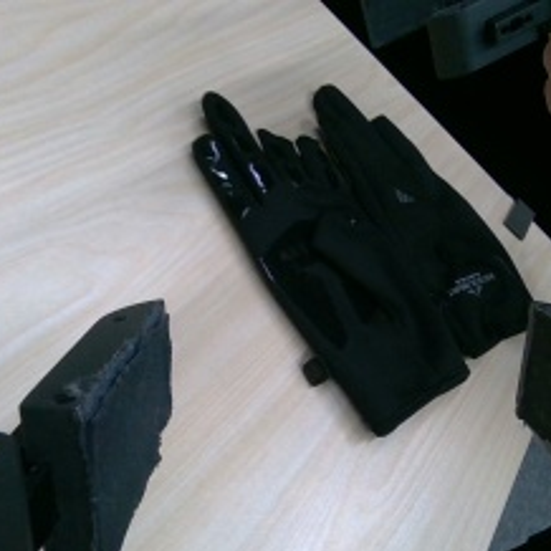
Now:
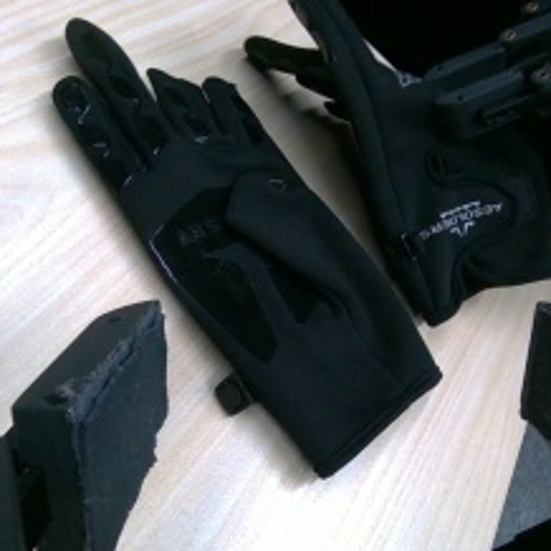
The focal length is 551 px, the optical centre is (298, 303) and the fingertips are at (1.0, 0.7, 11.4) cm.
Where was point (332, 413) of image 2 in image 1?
[386, 390]
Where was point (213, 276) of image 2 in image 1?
[303, 285]
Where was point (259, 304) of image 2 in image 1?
[335, 308]
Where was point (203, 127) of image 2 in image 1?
[297, 174]
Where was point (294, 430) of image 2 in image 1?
[358, 401]
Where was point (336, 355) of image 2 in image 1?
[390, 350]
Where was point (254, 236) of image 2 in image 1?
[332, 258]
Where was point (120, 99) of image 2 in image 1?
[239, 152]
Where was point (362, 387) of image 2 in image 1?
[409, 374]
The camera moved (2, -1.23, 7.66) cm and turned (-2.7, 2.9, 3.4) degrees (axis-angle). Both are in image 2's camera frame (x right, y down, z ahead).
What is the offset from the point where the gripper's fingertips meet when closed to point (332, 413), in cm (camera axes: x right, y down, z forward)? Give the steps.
Match in image 1: (386, 390)
Lens distortion: small
With the camera's turn undone = (386, 390) rotated by (2.7, -2.9, -3.4) degrees = (361, 359)
Shift in y = 359 - 413 = -54 px
Pixels from centre = 359 - 303 = 56 px
Depth = (focal length * move down - pixels from centre * move ahead) / shift = (551 * (-1.23) - 56 * 7.66) / (-54) = (-677.73 - 428.96) / (-54) = -1106.69 / (-54) = 20.5 cm
Right of the camera = (x - centre x) * depth / focal length = (332 - 298) * 20.5 / 551 = 1.3 cm
Down from the camera = (y - centre y) * depth / focal length = (413 - 303) * 20.5 / 551 = 4.1 cm
From the fingertips = (right, down, depth) - fingertips = (1.3, 4.1, 20.5) - (1.0, 0.7, 11.4) = (0.3, 3.4, 9.1) cm
Would closing now pinch that exact spot? no
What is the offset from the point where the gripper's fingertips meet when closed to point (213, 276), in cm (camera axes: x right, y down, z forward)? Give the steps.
Match in image 1: (303, 285)
Lens distortion: small
With the camera's turn undone = (303, 285) rotated by (2.7, -2.9, -3.4) degrees = (273, 259)
Shift in x = 273 - 213 = 60 px
Pixels from centre = 273 - 298 = -25 px
Depth = (focal length * move right - pixels from centre * move ahead) / shift = (551 * 2 - (-25) * 7.66) / 60 = (1102 - (-191.5)) / 60 = 1293.5 / 60 = 21.6 cm
Right of the camera = (x - centre x) * depth / focal length = (213 - 298) * 21.6 / 551 = -3.3 cm
Down from the camera = (y - centre y) * depth / focal length = (276 - 303) * 21.6 / 551 = -1.1 cm
From the fingertips = (right, down, depth) - fingertips = (-3.3, -1.1, 21.6) - (1.0, 0.7, 11.4) = (-4.3, -1.8, 10.2) cm
Would closing now pinch that exact spot? no
